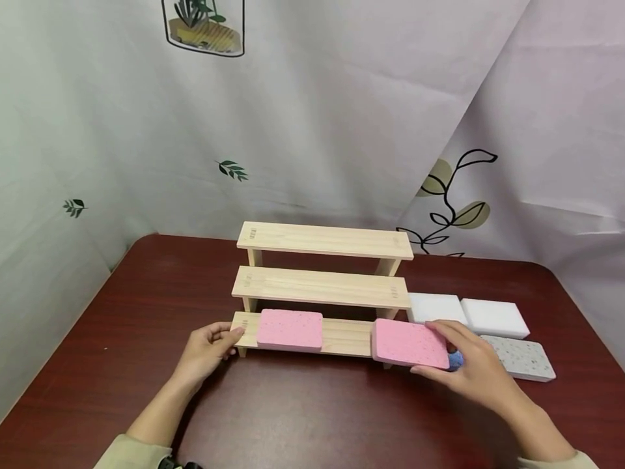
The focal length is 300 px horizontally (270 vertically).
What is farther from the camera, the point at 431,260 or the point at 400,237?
the point at 431,260

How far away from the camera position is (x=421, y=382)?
51.3cm

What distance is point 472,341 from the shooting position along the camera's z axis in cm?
42.1

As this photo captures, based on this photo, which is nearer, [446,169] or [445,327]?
[445,327]

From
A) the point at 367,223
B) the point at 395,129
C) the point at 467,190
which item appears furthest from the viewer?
the point at 367,223

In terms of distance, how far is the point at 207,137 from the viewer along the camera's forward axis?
528 mm

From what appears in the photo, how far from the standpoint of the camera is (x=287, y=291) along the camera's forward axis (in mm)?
506

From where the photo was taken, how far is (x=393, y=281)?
1.748 ft

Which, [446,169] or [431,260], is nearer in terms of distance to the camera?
[446,169]

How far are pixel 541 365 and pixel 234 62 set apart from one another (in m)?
0.72

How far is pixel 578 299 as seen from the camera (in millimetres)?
650

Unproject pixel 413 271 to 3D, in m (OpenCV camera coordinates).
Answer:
(0.229, 0.094, 0.691)

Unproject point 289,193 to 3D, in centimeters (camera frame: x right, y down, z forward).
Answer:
(-4.8, -9.3, 62.0)

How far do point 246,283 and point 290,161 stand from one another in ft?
0.85

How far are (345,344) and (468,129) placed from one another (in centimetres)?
44.1

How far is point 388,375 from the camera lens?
518 mm

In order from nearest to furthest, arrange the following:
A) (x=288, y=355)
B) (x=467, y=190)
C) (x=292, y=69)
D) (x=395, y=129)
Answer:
1. (x=292, y=69)
2. (x=395, y=129)
3. (x=288, y=355)
4. (x=467, y=190)

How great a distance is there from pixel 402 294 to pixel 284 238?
9.00 inches

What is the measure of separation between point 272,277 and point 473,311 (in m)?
0.39

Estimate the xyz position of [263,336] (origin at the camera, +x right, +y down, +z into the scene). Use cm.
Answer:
(-8.0, 18.3, 48.0)

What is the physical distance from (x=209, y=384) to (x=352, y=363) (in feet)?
0.80

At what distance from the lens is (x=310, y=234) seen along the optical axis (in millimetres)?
542

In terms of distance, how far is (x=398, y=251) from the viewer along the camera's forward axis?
20.38 inches
